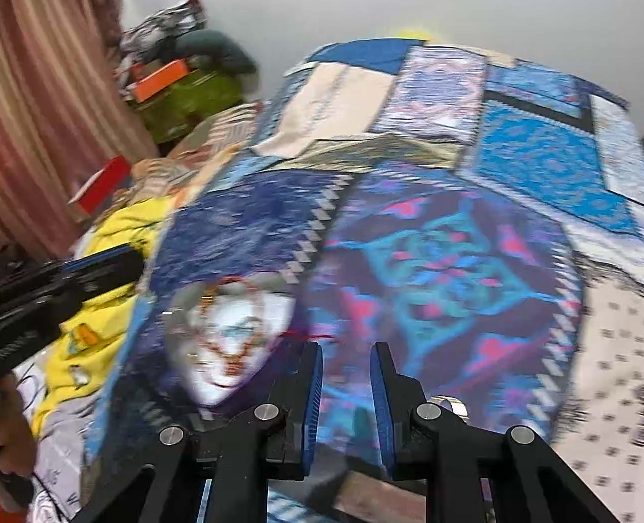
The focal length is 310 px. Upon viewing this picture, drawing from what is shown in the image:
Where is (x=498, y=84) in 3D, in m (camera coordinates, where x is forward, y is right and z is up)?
(0.441, 0.322, 0.338)

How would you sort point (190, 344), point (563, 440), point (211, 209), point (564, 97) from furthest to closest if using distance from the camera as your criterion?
1. point (564, 97)
2. point (211, 209)
3. point (190, 344)
4. point (563, 440)

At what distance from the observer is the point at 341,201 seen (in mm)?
257

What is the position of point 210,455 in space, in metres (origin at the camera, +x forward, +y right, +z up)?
(0.063, -0.029, -0.048)

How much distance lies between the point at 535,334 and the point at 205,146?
106.4 cm

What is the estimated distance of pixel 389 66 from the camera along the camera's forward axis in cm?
53.7

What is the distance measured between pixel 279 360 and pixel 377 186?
0.539 ft

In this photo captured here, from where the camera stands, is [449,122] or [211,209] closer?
[211,209]

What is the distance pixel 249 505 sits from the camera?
4.5 centimetres

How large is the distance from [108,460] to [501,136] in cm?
62.2

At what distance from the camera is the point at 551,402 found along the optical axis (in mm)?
138

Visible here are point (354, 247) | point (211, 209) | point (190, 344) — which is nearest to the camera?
point (190, 344)

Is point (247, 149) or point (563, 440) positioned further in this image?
point (247, 149)

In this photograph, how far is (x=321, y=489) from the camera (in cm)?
14.2

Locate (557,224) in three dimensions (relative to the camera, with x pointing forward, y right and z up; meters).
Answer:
(0.232, 0.223, 0.038)

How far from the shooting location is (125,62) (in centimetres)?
132.3

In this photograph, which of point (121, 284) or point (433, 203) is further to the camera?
point (433, 203)

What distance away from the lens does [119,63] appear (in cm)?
136.0

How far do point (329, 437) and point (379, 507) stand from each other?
0.05 metres

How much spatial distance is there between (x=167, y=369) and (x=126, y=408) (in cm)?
5.6

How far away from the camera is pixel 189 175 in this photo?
825mm

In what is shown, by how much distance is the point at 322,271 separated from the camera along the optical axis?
233 mm

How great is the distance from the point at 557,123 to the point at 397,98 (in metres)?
0.30
